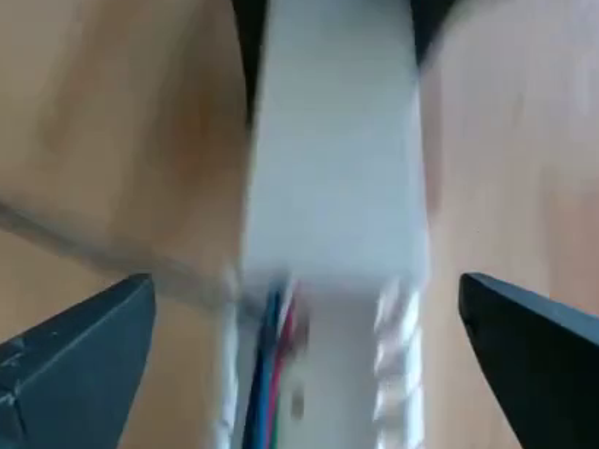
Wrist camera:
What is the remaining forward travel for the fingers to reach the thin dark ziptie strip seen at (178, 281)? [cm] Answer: Estimated 6.4cm.
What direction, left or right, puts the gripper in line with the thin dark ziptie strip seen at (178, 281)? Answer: Hmm, left.
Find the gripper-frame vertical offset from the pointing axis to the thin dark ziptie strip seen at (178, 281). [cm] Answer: It's 3.1cm down in the gripper's frame.
